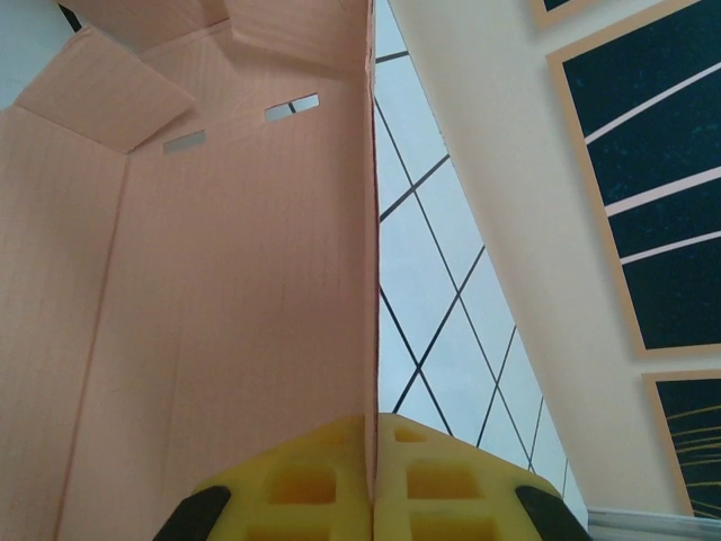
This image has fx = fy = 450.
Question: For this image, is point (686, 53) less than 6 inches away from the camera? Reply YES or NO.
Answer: NO

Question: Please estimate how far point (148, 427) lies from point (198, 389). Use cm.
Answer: 2.0 centimeters

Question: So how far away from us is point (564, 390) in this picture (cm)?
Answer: 53.3 centimeters

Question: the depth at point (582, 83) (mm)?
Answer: 385 millimeters

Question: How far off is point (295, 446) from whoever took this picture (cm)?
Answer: 7.6 centimeters

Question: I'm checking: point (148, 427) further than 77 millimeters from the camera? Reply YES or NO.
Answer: YES

